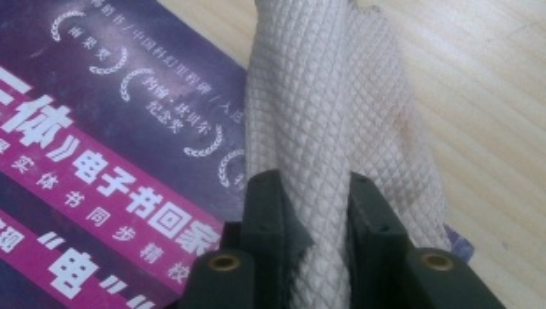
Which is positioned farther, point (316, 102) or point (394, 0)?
point (394, 0)

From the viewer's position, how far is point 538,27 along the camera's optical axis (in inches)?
6.70

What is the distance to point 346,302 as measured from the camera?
76 mm

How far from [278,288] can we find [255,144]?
0.039m

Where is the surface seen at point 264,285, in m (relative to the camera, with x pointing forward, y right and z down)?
(0.071, -0.002, 0.025)

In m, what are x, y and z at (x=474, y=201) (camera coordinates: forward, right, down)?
(0.133, 0.071, 0.016)

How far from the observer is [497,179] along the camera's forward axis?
137 millimetres

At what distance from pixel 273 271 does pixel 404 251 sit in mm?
25

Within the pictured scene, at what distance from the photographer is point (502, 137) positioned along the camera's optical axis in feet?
0.475

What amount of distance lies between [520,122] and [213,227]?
12.4 cm

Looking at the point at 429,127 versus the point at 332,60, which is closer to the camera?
the point at 332,60

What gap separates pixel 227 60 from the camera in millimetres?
138

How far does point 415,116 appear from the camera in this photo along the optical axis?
0.422 feet

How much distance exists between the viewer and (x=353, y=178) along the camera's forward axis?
90 mm

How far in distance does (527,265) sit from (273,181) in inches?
3.82

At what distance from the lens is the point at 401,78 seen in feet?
0.453

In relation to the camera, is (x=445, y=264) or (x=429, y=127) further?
(x=429, y=127)

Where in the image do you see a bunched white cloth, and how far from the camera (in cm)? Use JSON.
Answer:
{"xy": [322, 130], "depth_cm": 8.5}
